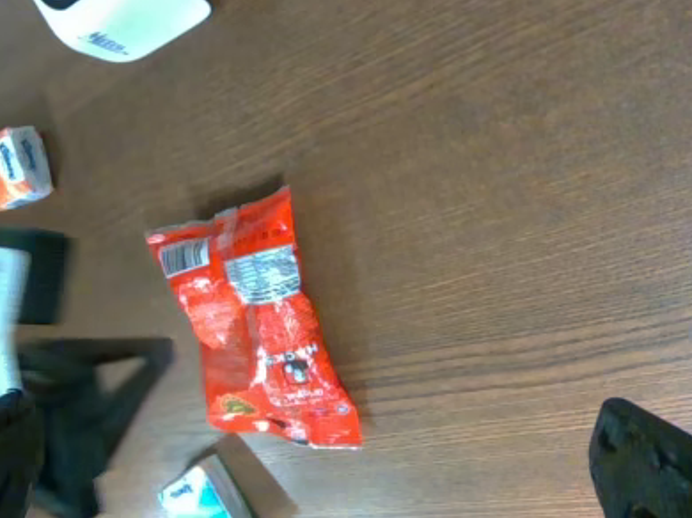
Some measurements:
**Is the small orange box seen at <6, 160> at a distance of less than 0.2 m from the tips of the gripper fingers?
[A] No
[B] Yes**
A

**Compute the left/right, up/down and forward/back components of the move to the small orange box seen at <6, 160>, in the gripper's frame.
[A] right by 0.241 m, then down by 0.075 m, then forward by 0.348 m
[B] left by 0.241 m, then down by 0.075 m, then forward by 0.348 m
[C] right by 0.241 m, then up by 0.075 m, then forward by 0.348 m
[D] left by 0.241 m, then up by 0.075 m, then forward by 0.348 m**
B

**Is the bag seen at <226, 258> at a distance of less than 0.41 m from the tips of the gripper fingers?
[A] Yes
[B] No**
A

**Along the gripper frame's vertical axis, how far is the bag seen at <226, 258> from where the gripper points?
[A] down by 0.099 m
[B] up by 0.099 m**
A

